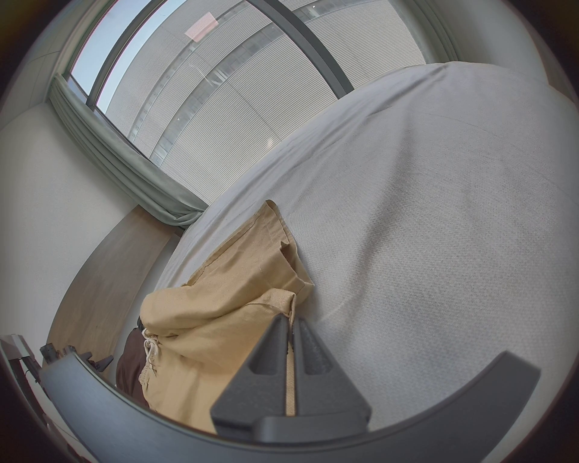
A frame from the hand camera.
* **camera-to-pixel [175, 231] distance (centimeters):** 113
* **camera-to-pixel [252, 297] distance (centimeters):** 10
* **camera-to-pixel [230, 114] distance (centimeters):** 85
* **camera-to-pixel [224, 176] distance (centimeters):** 111
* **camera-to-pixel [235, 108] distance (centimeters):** 84
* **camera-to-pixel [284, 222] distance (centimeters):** 22
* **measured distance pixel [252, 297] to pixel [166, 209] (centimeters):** 133
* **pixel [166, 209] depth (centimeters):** 102
